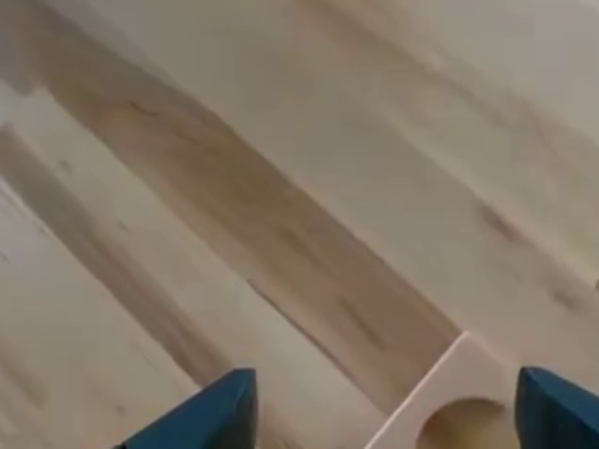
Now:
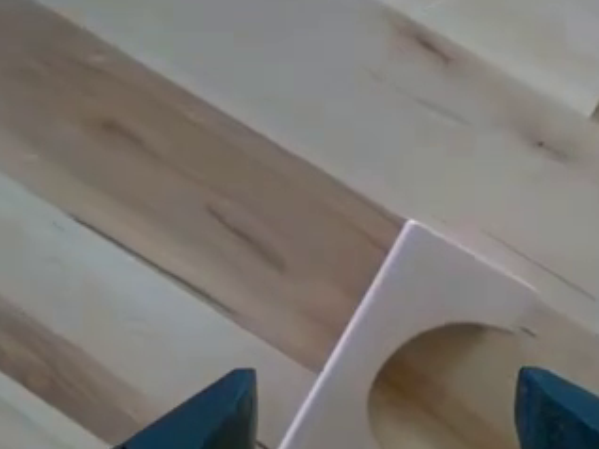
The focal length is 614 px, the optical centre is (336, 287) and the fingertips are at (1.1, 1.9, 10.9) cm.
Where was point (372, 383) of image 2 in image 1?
[422, 427]
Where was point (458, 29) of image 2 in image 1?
[518, 215]
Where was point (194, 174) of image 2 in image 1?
[336, 276]
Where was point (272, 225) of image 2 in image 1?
[379, 318]
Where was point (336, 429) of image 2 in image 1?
out of view
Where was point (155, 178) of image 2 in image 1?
[311, 273]
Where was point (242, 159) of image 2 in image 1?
[368, 273]
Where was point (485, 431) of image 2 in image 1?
out of view
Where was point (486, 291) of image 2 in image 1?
[505, 383]
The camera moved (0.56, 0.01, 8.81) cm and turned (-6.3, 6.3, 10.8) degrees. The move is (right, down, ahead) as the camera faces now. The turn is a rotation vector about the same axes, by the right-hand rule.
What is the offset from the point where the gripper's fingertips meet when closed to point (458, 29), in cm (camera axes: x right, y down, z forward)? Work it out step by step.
Match in image 1: (518, 215)
Lens distortion: small
With the camera's turn undone = (518, 215) rotated by (6.3, -6.3, -10.8) degrees = (427, 122)
Parallax in y = 122 - 29 = 93 px
Pixels from centre = 122 - 287 = -165 px
Depth = (focal length * move down - pixels from centre * move ahead) / parallax = (614 * 0.01 - (-165) * 8.81) / 93 = (6.14 - (-1453.65)) / 93 = 1459.79 / 93 = 15.7 cm
Right of the camera = (x - centre x) * depth / focal length = (458 - 336) * 15.7 / 614 = 3.1 cm
Down from the camera = (y - centre y) * depth / focal length = (29 - 287) * 15.7 / 614 = -6.6 cm
From the fingertips = (right, down, depth) - fingertips = (3.1, -6.6, 15.7) - (1.1, 1.9, 10.9) = (2.0, -8.5, 4.8) cm
Between the fingers? no
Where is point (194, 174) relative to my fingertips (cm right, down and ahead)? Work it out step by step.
Match in image 1: (336, 276)
Lens distortion: small
With the camera's turn undone = (336, 276) rotated by (6.3, -6.3, -10.8) degrees = (260, 215)
Parallax in x = 260 - 194 = 66 px
Pixels from centre = 260 - 336 = -76 px
Depth = (focal length * move right - pixels from centre * move ahead) / parallax = (614 * 0.56 - (-76) * 8.81) / 66 = (343.84 - (-669.56)) / 66 = 1013.4 / 66 = 15.4 cm
Right of the camera = (x - centre x) * depth / focal length = (194 - 336) * 15.4 / 614 = -3.6 cm
Down from the camera = (y - centre y) * depth / focal length = (174 - 287) * 15.4 / 614 = -2.8 cm
From the fingertips = (right, down, depth) - fingertips = (-3.6, -2.8, 15.4) - (1.1, 1.9, 10.9) = (-4.7, -4.7, 4.5) cm
Between the fingers? no
